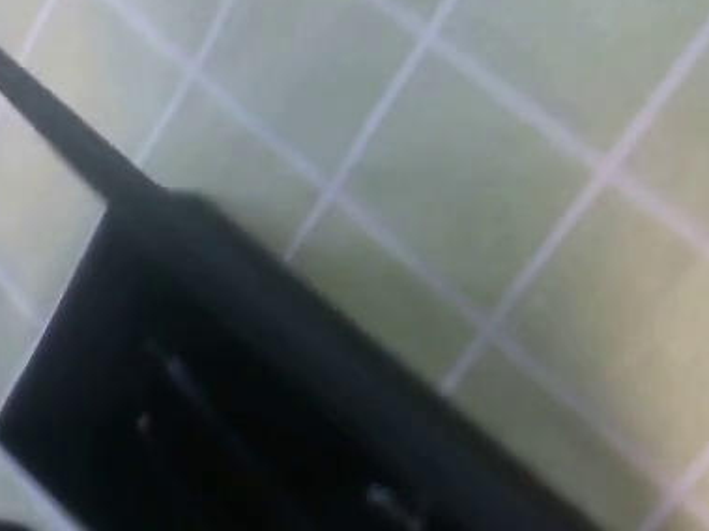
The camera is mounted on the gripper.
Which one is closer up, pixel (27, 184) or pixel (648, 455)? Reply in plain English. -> The nearer one is pixel (648, 455).
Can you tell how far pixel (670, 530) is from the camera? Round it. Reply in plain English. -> It's 8 inches away.
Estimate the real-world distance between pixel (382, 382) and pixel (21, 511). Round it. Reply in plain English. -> About 5 inches.
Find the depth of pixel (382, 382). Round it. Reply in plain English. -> 9 inches, roughly.
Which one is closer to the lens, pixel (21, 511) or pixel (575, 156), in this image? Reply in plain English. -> Pixel (575, 156) sits closer.
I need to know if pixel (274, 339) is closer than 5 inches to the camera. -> No.
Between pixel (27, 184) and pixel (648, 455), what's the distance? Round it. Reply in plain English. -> Just about 7 inches.
